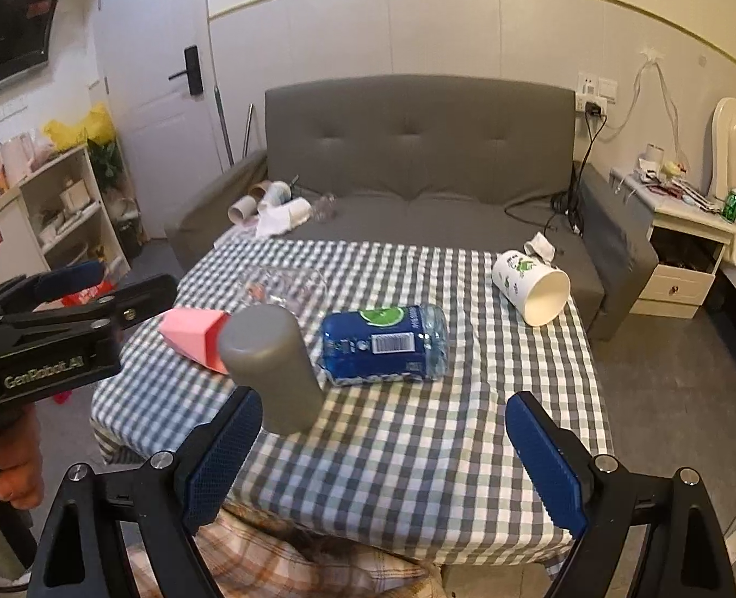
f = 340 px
- please estimate depth for point (376, 529)
Measure in inches.
- around 8.3 inches
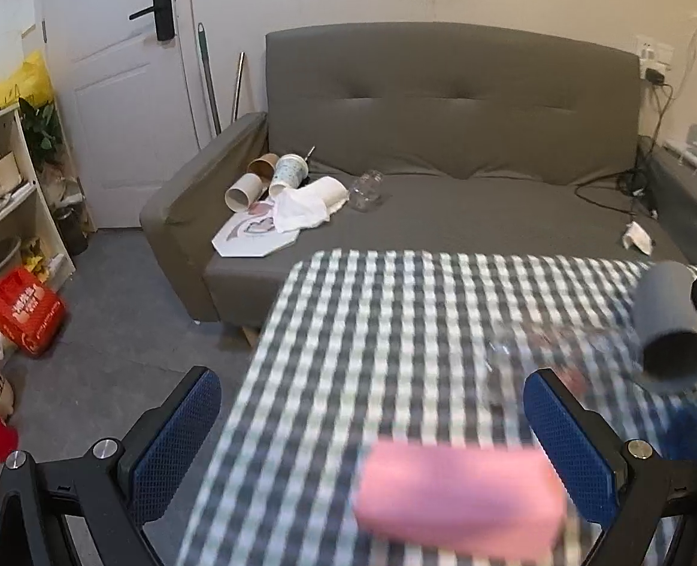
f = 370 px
- please estimate depth for point (479, 3)
Measure in inches.
- around 31.7 inches
